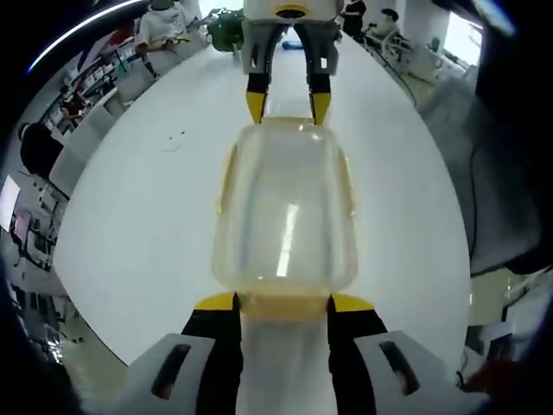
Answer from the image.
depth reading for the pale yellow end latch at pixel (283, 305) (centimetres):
10.6
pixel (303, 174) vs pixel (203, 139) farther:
pixel (203, 139)
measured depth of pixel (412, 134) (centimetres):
30.6
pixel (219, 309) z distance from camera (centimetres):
8.3
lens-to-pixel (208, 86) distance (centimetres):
47.9
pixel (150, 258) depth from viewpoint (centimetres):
22.8
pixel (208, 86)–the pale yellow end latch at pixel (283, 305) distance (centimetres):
64.8
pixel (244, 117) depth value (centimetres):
35.6
